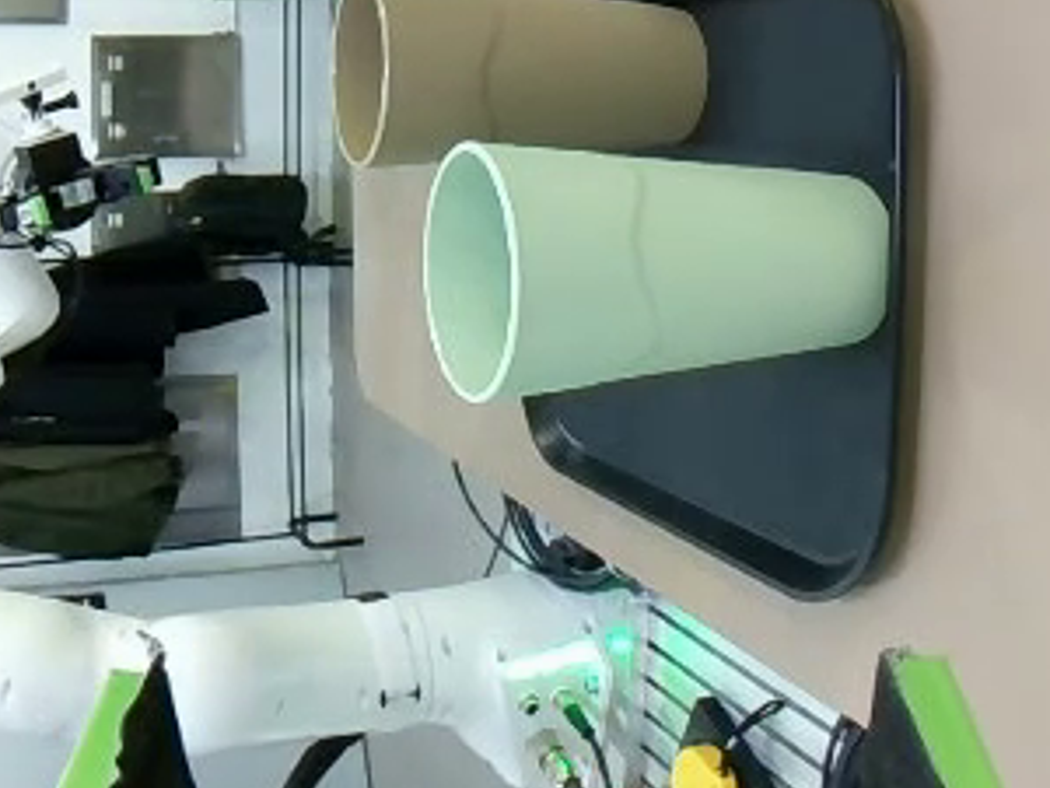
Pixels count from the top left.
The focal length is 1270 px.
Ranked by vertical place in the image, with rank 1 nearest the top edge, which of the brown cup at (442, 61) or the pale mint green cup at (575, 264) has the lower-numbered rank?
the brown cup
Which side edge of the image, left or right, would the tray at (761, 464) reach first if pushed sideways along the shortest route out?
right
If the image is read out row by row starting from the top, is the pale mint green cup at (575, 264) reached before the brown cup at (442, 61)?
no
